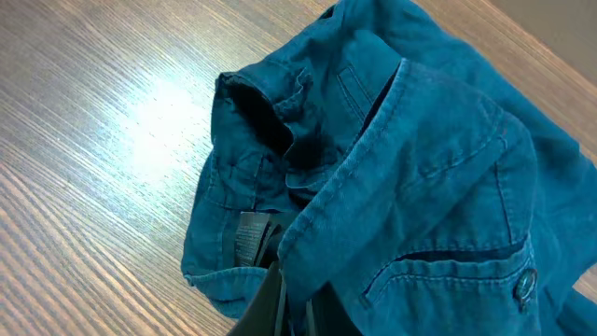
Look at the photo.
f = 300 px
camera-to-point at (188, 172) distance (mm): 264
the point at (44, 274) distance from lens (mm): 223
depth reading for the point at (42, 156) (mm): 244
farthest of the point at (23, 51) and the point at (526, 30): point at (526, 30)
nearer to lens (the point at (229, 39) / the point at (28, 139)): point at (28, 139)
